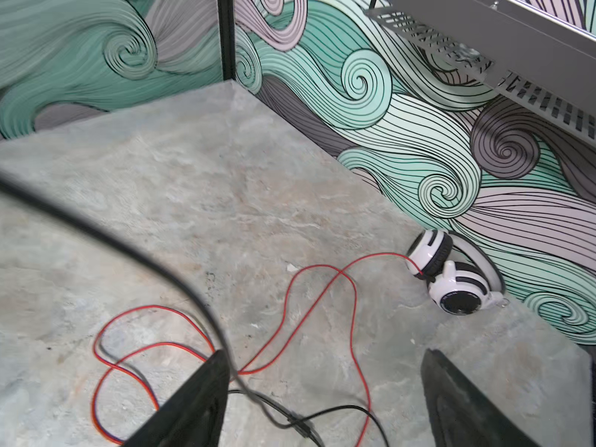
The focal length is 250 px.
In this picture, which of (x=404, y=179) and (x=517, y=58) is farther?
(x=404, y=179)

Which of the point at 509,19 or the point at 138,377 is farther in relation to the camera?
the point at 138,377

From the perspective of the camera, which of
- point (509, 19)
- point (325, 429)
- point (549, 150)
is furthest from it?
point (549, 150)

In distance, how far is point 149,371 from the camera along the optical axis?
0.362 meters

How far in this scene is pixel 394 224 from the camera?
575mm

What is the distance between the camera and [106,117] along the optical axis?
0.627 metres

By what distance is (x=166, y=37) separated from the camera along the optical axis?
0.671 meters

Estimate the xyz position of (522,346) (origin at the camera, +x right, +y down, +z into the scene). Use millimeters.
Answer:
(437, 225, 448)

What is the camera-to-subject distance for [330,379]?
38.0 cm

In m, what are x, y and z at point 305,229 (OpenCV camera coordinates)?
(0.019, 0.012, 0.531)

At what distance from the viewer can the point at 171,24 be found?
66.2 centimetres

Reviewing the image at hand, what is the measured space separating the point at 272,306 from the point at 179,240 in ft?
0.662

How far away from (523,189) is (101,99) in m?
0.947

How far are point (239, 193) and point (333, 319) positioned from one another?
31.3cm

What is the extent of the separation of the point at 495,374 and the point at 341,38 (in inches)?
27.22

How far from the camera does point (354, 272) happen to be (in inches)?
19.30

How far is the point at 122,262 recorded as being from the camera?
44.1 cm
